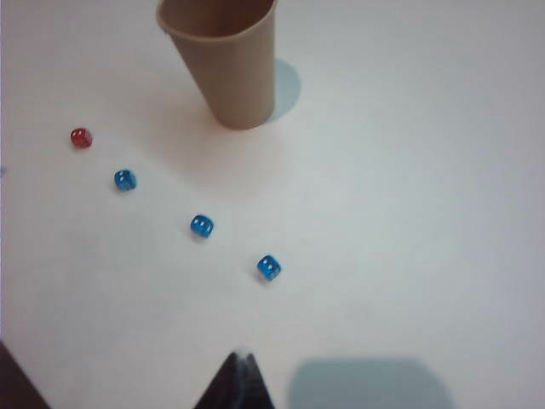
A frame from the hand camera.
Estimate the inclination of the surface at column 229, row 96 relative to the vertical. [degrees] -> 7 deg
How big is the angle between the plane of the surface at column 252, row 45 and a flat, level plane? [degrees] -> 80 deg
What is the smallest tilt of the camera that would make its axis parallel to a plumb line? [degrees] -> 28 deg
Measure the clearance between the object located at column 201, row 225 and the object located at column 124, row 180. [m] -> 0.060 meters
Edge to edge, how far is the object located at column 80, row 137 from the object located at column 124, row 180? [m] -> 0.050 meters
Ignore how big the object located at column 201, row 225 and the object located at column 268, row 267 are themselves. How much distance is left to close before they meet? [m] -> 0.042 meters
